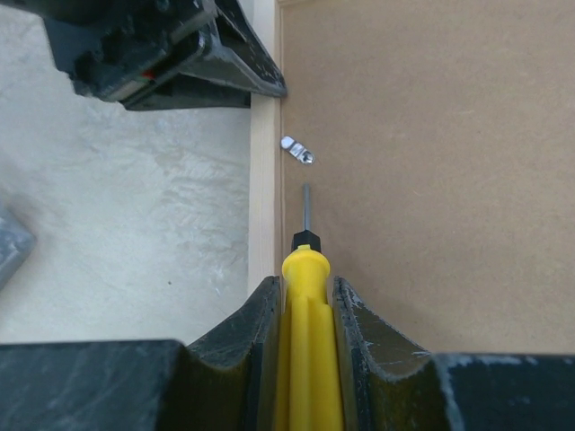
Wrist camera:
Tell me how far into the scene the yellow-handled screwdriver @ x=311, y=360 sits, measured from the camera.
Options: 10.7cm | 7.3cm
10.7cm

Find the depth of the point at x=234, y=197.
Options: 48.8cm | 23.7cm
23.7cm

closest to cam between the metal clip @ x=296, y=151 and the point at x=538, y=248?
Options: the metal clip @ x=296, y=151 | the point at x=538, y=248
the point at x=538, y=248

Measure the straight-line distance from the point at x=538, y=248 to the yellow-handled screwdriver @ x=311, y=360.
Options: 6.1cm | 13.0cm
13.0cm

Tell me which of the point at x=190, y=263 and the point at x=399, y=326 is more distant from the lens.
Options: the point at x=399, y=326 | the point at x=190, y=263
the point at x=190, y=263

